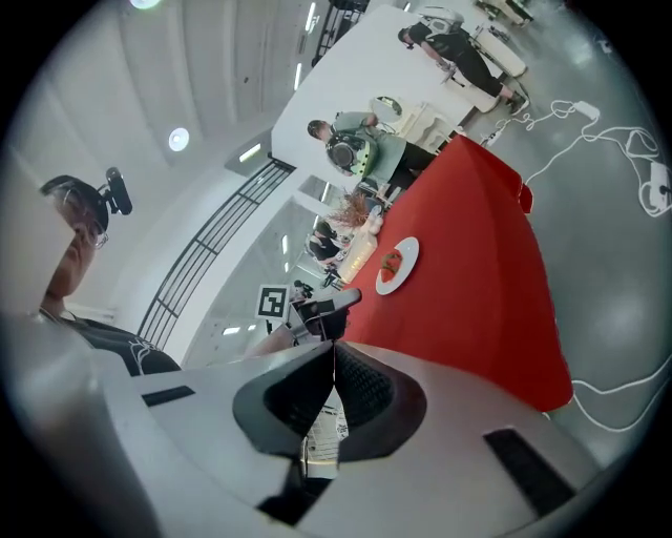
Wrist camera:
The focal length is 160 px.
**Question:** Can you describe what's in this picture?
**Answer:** A fisheye view past a gripper shows a cloth-covered table with a plate of food on it, in a large bright room where several people are standing around.

**Question:** What distance is pixel 353,272 from the camera at? Reply in plain English.
**Answer:** Seen from the camera, pixel 353,272 lies at a depth of 0.69 metres.

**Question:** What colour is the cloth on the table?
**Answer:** The cloth is red.

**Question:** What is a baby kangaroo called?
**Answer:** A joey.

